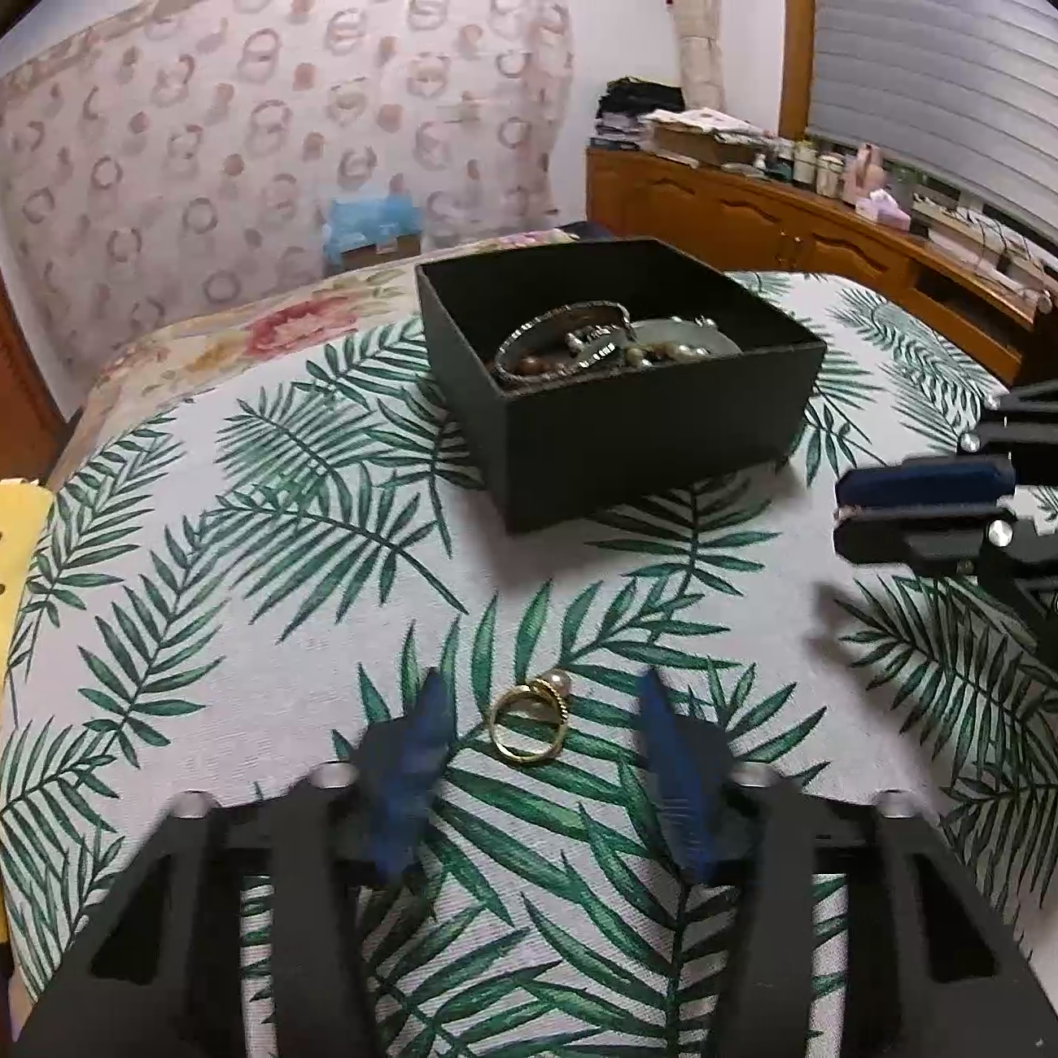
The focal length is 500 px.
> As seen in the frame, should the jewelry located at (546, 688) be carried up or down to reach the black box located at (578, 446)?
up
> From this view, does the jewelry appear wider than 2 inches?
no
